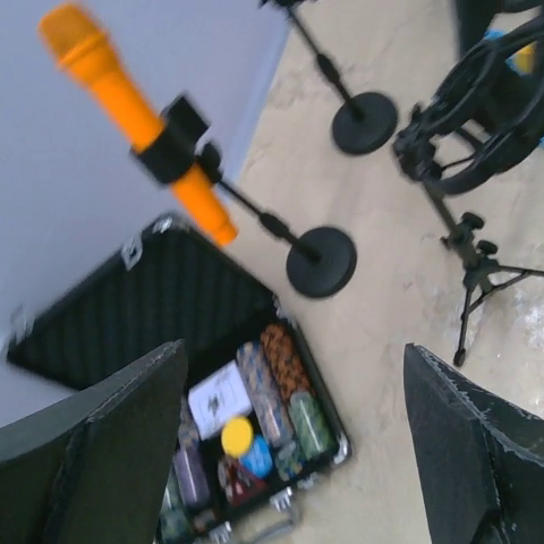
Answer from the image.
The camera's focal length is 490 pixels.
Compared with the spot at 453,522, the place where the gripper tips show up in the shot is higher.
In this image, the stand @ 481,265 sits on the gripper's right.
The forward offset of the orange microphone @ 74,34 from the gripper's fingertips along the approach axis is 303mm.
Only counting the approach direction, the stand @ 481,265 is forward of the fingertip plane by 252mm.
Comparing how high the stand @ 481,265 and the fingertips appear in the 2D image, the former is higher.
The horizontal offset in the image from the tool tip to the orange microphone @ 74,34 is 179mm to the left.
